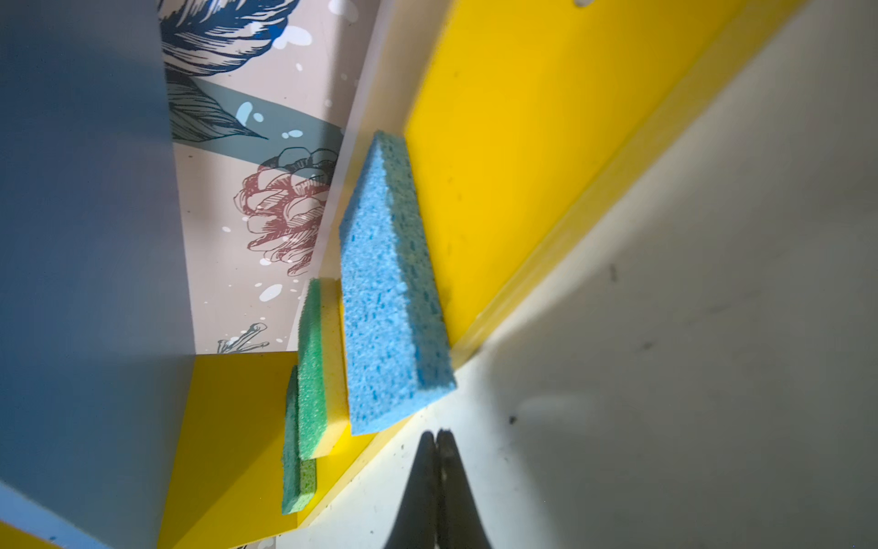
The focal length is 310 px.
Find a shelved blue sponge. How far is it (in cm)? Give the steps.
Location: (389, 293)
Endpoints: (382, 132), (404, 419)
Size in pixels = sqrt((404 - 382)^2 + (419 - 132)^2) = 288 px
Physical size: about 11.9 cm
Depth = focal length * physical size / size in pixels = 310 * 11.9 / 288 = 12.8 cm
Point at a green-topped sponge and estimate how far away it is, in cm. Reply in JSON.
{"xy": [313, 370], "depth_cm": 22.1}
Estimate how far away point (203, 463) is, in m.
0.322
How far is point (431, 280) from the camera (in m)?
0.118
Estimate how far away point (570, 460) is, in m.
0.078
